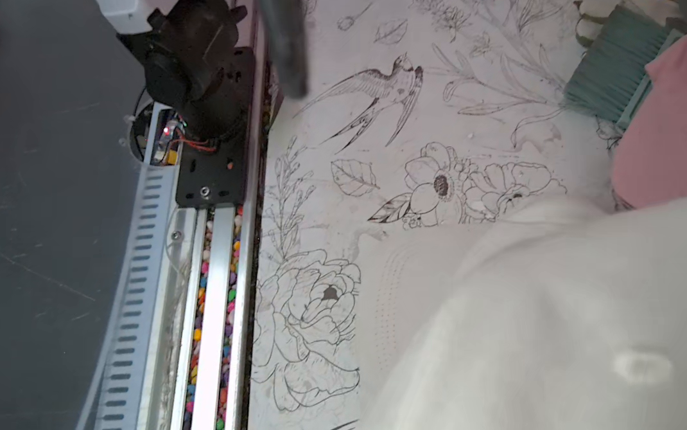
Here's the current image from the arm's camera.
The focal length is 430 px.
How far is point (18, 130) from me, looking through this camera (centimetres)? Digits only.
54.9

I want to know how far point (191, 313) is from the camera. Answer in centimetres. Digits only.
41.9

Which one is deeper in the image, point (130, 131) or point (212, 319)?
point (130, 131)

